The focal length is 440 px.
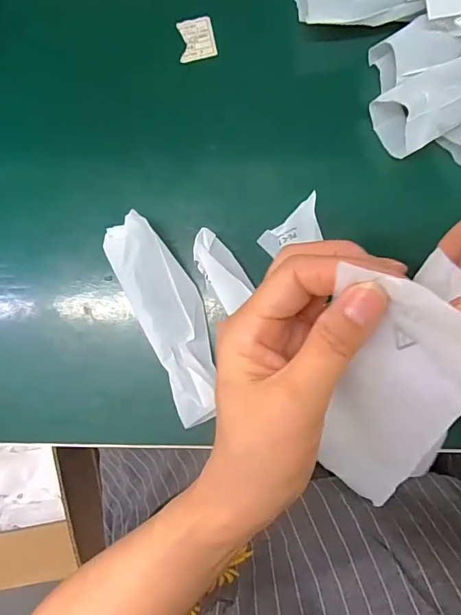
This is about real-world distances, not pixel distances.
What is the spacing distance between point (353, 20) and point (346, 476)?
0.295 metres

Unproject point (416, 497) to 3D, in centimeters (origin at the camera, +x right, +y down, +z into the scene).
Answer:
(11.3, 11.6, 27.1)

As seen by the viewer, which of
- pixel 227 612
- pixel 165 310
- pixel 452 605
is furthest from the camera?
pixel 165 310

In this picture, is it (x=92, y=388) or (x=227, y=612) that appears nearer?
(x=227, y=612)

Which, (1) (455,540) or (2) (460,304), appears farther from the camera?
(1) (455,540)

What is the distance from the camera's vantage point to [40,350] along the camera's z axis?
33.6 cm

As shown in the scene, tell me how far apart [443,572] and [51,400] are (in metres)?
0.273

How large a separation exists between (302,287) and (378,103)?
0.631ft

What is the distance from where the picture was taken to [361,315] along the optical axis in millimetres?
173

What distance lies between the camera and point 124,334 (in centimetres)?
33.1

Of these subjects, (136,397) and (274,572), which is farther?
(136,397)

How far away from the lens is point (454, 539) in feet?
0.780

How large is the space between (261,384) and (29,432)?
236 millimetres

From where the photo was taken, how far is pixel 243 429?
179 mm

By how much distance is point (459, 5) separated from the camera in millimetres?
266

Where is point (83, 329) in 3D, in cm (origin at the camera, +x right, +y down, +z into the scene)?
(-11.0, 1.6, 33.2)

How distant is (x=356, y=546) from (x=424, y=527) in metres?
0.039

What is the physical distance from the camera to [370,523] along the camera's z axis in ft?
0.797

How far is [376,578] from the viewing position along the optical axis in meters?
0.224

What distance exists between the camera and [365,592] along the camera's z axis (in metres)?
0.222

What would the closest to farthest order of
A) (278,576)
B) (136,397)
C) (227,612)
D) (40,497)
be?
(227,612) < (278,576) < (136,397) < (40,497)

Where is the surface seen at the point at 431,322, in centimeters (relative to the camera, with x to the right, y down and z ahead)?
(7.4, 0.6, 16.3)

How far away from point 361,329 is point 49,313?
0.807 feet
